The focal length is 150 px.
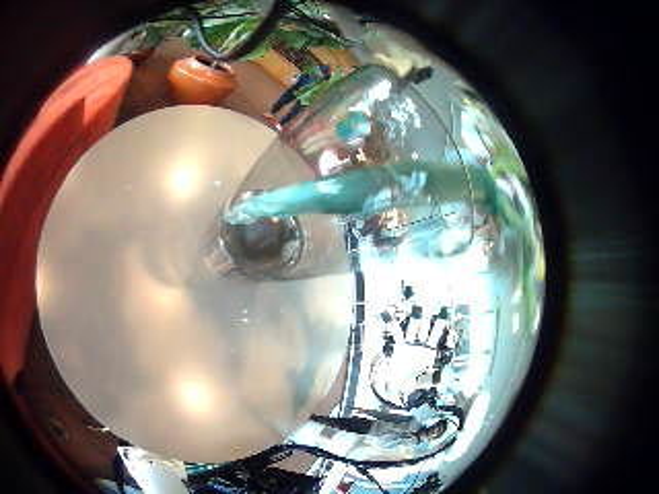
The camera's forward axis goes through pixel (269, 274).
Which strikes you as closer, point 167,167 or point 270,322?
point 167,167

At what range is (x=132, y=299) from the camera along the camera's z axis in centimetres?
14.1

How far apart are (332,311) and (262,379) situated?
321 mm

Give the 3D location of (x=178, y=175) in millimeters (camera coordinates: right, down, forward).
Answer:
(-137, -149, 188)

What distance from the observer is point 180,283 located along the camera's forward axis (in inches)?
7.27

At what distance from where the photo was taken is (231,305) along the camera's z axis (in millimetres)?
234

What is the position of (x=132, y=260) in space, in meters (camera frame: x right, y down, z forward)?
(-0.162, -0.016, 0.145)

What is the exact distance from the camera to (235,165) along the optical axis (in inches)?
10.45

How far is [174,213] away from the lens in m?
0.185

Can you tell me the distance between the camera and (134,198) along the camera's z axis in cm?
14.6

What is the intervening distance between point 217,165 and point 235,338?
11.92 inches

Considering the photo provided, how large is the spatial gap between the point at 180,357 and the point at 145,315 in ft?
0.230

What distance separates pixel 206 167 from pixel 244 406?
425 mm

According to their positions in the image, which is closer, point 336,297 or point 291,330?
point 291,330

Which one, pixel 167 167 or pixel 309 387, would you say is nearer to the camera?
pixel 167 167

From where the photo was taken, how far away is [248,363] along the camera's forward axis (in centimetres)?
23.9

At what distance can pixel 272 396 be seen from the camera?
10.42 inches

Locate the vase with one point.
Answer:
(262, 243)

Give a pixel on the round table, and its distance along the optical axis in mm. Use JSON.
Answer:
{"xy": [145, 289], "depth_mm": 153}
